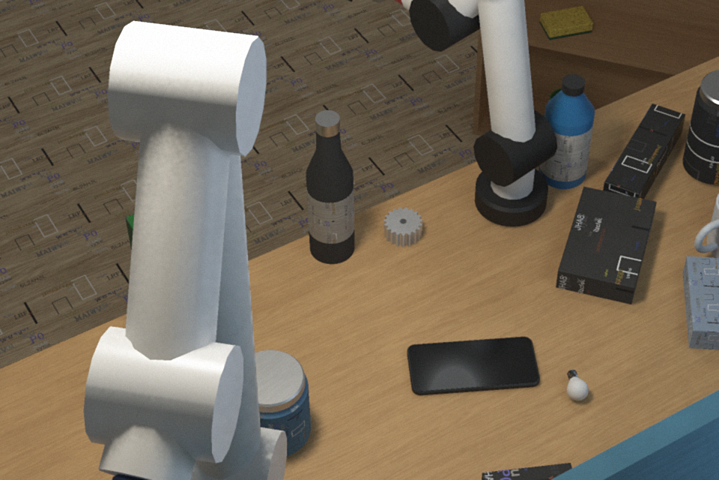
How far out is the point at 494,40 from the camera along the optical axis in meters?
1.786

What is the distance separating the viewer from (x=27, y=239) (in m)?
3.202

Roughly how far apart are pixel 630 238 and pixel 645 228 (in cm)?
2.8

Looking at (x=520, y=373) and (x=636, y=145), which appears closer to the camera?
(x=520, y=373)

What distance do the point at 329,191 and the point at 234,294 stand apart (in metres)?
0.548

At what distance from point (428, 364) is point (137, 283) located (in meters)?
0.714

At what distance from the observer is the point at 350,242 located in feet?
6.246

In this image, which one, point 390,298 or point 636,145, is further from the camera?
point 636,145

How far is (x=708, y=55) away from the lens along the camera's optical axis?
123.03 inches

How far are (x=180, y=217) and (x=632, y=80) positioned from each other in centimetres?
238.8

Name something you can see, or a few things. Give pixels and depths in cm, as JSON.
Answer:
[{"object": "bulb", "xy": [576, 386], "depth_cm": 174.3}, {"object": "bottle", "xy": [569, 134], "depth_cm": 193.1}]

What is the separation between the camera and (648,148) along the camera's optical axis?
200.4 cm

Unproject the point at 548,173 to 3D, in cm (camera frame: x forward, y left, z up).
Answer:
(199.7, -26.0, 9.1)

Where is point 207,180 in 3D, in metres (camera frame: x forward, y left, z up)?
(1.132, 0.118, 0.046)

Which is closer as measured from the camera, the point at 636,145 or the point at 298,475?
the point at 298,475

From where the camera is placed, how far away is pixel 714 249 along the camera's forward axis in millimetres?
1901

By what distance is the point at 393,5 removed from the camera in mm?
3753

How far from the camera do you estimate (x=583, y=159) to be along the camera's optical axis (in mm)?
1975
